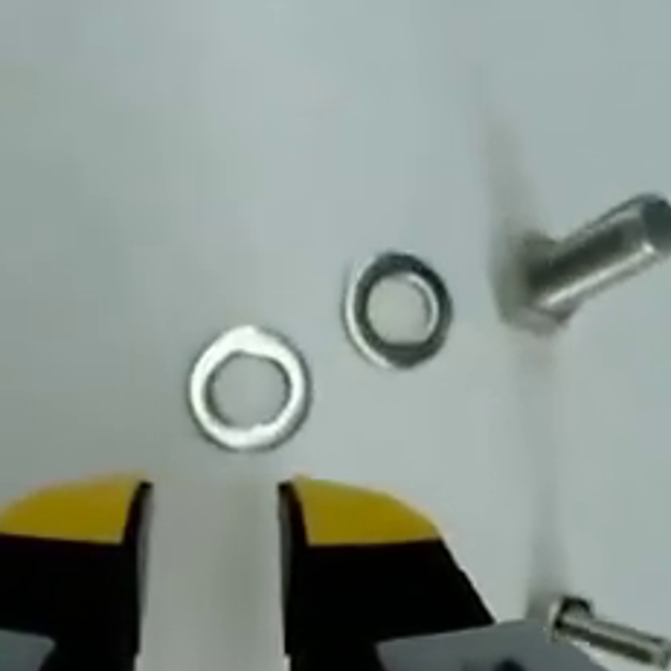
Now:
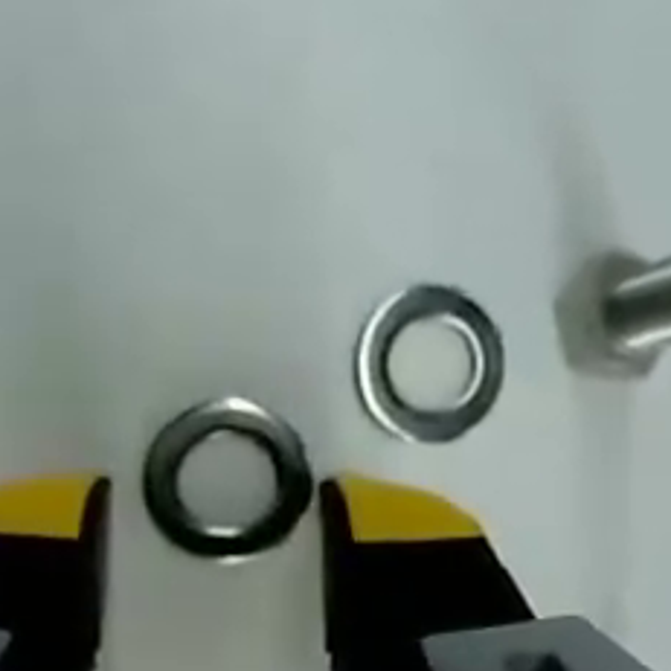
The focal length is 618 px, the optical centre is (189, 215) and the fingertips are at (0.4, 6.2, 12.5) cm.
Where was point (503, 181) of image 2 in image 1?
[450, 179]
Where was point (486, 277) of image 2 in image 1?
[436, 247]
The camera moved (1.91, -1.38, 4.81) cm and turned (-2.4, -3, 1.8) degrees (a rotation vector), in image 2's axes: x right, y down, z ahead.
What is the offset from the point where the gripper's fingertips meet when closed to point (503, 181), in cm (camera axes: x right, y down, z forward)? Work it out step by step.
Match in image 1: (450, 179)
Lens distortion: large, but it has little effect on this depth
With the camera's turn undone = (450, 179) rotated by (2.4, 3, -1.8) degrees = (488, 143)
Disparity in y = 143 - 181 = -38 px
Pixels from centre = 143 - 215 = -72 px
Depth = (focal length * move down - pixels from centre * move ahead) / disparity = (618 * (-1.38) - (-72) * 4.81) / (-38) = (-852.84 - (-346.32)) / (-38) = -506.52 / (-38) = 13.3 cm
Right of the camera ~ 7.4 cm
Down from the camera ~ -0.8 cm
From the fingertips = (right, down, depth) - fingertips = (7.4, -0.8, 13.3) - (0.4, 6.2, 12.5) = (7.0, -7.0, 0.8) cm
Between the fingers? no
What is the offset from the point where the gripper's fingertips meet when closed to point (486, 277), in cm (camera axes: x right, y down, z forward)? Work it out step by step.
Match in image 1: (436, 247)
Lens distortion: large, but it has little effect on this depth
With the camera's turn undone = (436, 247) rotated by (2.4, 3, -1.8) degrees = (475, 213)
Disparity in y = 213 - 277 = -64 px
Pixels from centre = 213 - 215 = -2 px
Depth = (focal length * move down - pixels from centre * move ahead) / disparity = (618 * (-1.38) - (-2) * 4.81) / (-64) = (-852.84 - (-9.62)) / (-64) = -843.22 / (-64) = 13.2 cm
Right of the camera ~ 6.9 cm
Down from the camera ~ 1.5 cm
From the fingertips = (right, down, depth) - fingertips = (6.9, 1.5, 13.2) - (0.4, 6.2, 12.5) = (6.5, -4.7, 0.7) cm
Between the fingers? no
